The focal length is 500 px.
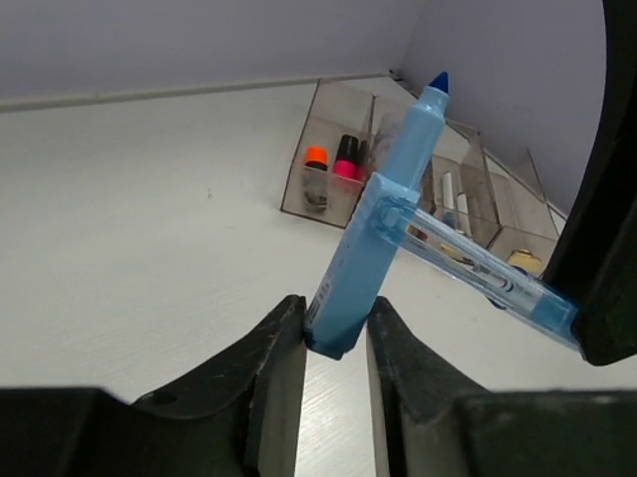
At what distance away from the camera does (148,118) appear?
61.6 centimetres

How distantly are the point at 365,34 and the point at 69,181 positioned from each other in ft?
1.80

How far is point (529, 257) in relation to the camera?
1.769ft

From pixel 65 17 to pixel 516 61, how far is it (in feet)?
2.03

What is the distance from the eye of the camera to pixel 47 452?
3.5 cm

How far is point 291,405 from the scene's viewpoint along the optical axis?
121mm

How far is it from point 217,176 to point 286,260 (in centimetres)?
13.9

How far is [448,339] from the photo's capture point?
0.48 meters

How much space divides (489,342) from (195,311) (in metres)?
0.29

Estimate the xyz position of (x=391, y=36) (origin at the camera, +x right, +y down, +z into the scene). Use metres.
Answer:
(0.131, -0.360, 0.881)

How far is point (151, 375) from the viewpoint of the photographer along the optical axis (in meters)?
0.38

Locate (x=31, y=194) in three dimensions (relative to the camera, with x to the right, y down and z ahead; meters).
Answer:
(-0.268, -0.041, 0.482)

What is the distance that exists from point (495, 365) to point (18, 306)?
1.370 ft

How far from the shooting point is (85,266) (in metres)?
0.44

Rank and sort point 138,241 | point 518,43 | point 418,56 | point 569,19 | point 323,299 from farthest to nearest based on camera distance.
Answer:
point 418,56 → point 518,43 → point 569,19 → point 138,241 → point 323,299

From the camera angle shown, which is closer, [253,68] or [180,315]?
[180,315]

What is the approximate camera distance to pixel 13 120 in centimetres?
55.1

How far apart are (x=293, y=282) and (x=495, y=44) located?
556 millimetres

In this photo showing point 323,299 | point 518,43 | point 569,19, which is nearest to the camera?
point 323,299

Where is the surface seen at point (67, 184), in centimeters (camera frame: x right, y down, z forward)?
(-24.5, -5.3, 50.4)

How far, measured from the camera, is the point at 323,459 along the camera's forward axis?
0.36 m

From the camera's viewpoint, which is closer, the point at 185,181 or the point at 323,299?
the point at 323,299

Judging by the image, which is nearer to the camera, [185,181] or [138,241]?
[138,241]
